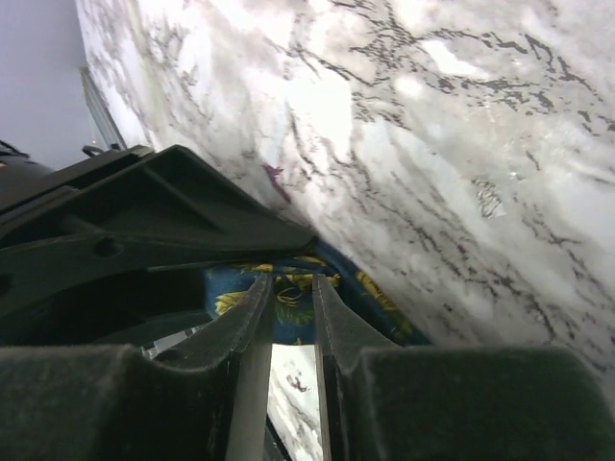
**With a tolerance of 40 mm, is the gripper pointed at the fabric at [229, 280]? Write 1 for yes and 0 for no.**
1

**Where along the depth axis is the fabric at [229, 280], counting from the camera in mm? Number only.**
156

